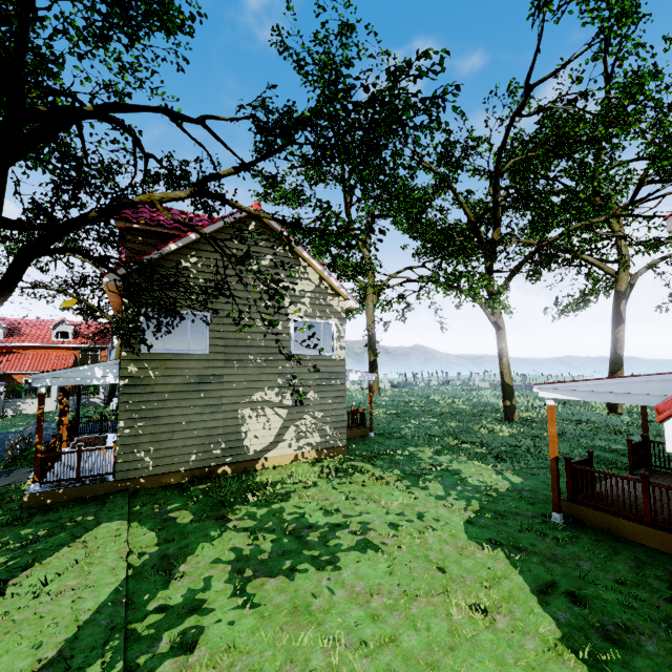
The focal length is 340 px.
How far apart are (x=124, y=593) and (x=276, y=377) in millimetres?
7671

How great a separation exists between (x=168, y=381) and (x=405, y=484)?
811 centimetres

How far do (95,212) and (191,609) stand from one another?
255 inches

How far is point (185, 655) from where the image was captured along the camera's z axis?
14.2 ft

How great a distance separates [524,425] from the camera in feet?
63.5

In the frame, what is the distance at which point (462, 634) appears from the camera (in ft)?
15.2

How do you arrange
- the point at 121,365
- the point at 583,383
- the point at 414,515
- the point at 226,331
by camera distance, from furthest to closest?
the point at 226,331
the point at 121,365
the point at 414,515
the point at 583,383

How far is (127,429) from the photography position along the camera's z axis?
10031mm

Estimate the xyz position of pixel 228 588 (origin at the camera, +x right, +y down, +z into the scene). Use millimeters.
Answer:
(-1798, 4219, 5613)

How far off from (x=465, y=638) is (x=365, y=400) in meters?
26.4

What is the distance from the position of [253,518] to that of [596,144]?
24.4 metres

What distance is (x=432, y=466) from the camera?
1173 centimetres

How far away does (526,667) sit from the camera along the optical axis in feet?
13.5

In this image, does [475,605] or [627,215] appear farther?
[627,215]

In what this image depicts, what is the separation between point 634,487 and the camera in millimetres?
7082

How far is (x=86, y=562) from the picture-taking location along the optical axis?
249 inches

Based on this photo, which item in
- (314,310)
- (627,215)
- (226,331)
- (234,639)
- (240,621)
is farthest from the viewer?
(627,215)

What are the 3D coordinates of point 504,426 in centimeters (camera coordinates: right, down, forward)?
(936, 504, 1866)

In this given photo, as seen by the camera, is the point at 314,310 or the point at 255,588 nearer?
the point at 255,588

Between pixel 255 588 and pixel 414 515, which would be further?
pixel 414 515

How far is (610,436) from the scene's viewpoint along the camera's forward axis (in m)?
16.6

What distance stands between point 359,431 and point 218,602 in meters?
12.3

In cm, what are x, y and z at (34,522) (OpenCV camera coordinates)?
(-719, 444, 801)
